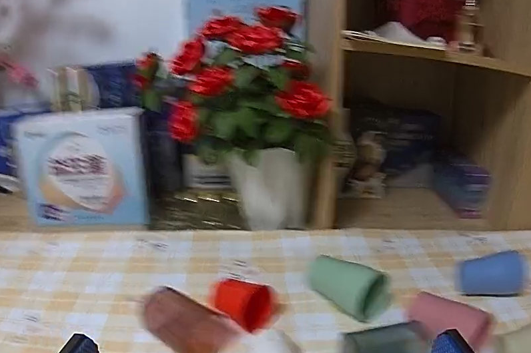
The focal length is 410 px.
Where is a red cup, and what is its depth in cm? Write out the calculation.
Pixel: (249, 304)
Opposite edges: (211, 299), (273, 312)
Size in pixels = sqrt((273 - 211)^2 + (312 - 299)^2) = 63 px
Real size: about 8.4 cm
Depth = focal length * real size / size in pixels = 410 * 8.4 / 63 = 54.7 cm
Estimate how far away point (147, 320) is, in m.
0.467
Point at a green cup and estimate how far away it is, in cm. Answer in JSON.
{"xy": [356, 290], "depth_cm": 50.8}
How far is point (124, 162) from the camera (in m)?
0.777
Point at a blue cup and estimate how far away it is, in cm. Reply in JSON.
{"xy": [497, 274], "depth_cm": 55.0}
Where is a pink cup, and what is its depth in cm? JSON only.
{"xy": [437, 314], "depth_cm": 46.7}
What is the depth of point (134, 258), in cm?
66.7
